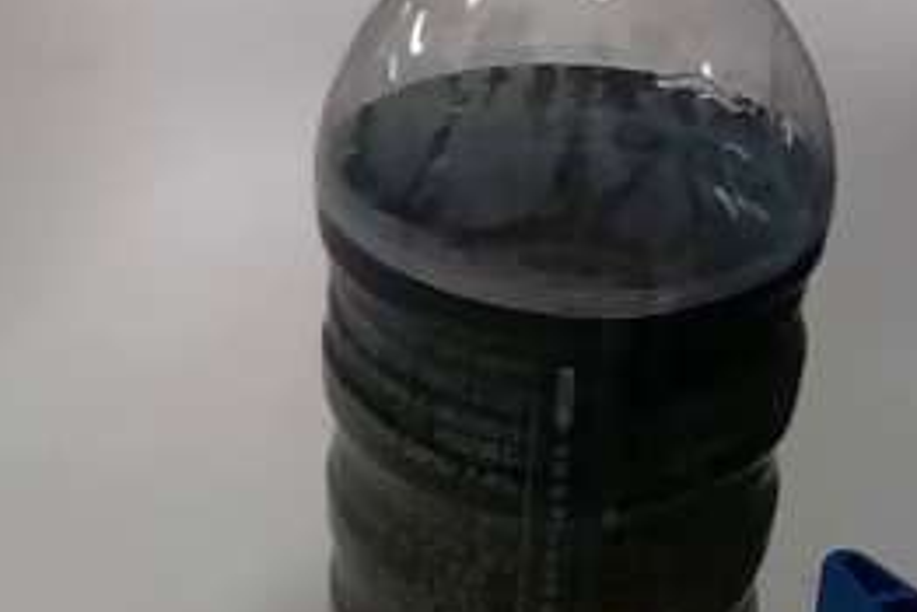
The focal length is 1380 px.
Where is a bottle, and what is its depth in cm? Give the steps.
Pixel: (575, 215)
Endpoints: (330, 283), (806, 283)
Size in pixels = 806 - 330 = 476 px
True size ≈ 6.0 cm
Distance from the camera = focal length × true size / size in pixels = 1380 × 6.0 / 476 = 17.4 cm
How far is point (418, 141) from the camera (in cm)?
16.5
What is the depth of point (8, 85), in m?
0.507
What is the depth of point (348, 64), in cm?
18.1
